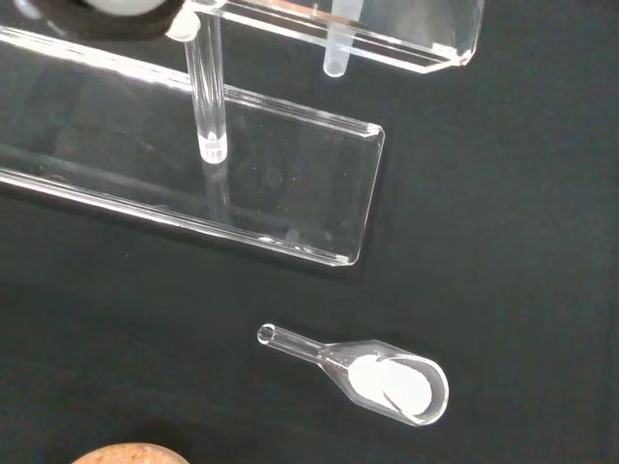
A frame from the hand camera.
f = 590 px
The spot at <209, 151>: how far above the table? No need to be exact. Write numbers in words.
Seventeen millimetres
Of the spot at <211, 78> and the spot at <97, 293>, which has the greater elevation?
The spot at <211, 78>
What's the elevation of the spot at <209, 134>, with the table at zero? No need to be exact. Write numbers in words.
Thirty-five millimetres
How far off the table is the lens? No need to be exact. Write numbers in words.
Three hundred twenty-nine millimetres
